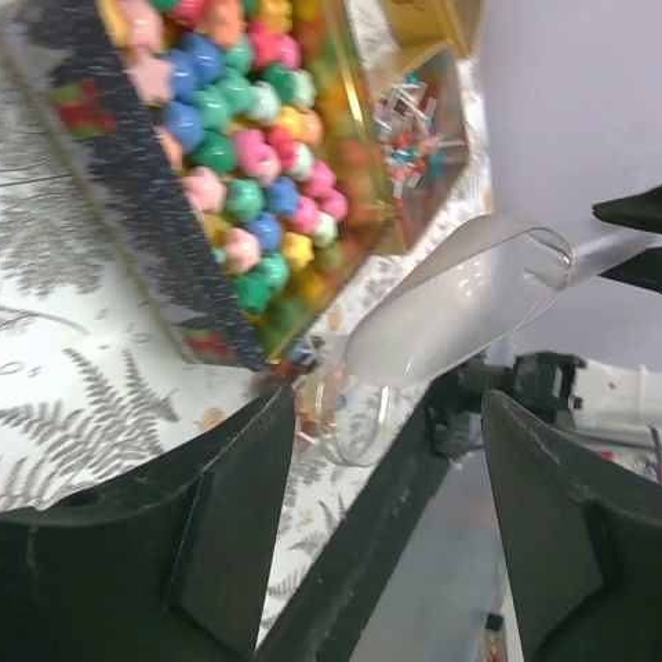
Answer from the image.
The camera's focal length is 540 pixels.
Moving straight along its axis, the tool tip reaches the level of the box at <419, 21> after 41.5 centimeters.
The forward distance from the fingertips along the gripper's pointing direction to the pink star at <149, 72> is 15.1 centimeters.
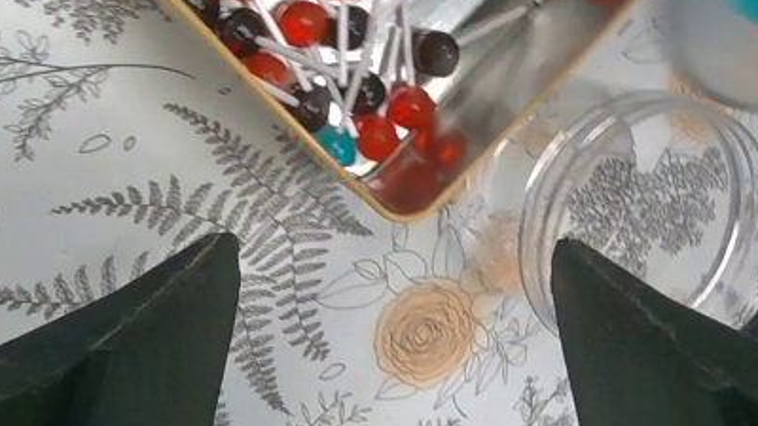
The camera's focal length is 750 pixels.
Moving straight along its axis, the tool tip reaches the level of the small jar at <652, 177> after 10.1 centimeters.
